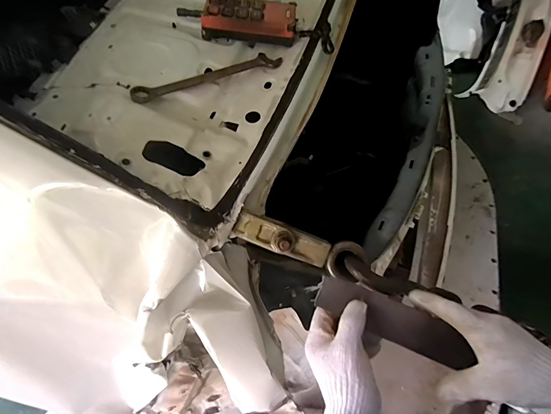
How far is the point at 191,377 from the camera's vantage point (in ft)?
2.08

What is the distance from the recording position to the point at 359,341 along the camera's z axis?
38.6 centimetres

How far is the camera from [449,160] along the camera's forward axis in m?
1.17

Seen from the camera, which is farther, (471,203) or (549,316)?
(549,316)

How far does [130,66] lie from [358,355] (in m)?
0.53

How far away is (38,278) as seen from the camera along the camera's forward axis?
0.45m

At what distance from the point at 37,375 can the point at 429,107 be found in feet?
3.76

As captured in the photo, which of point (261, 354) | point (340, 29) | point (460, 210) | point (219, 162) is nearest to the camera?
point (261, 354)

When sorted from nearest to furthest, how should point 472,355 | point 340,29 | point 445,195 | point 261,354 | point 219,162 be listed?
point 472,355
point 261,354
point 219,162
point 340,29
point 445,195

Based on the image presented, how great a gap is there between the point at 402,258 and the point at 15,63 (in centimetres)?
151.4

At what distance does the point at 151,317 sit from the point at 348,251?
28.9 cm

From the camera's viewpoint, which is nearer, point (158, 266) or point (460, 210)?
point (158, 266)

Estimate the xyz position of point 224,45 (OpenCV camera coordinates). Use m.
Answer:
(-0.092, -0.289, 0.614)

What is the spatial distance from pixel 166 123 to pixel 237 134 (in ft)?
0.34

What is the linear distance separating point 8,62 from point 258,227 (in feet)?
4.25

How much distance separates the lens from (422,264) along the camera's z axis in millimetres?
1023

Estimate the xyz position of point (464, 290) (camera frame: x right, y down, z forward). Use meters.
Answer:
(0.807, 0.355, 1.468)

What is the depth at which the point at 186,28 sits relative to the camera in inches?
24.39

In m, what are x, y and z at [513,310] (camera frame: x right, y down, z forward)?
(1.452, 0.627, 2.094)

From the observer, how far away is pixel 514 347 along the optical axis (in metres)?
0.36

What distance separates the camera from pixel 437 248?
103.4 cm

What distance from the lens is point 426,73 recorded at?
1119 mm
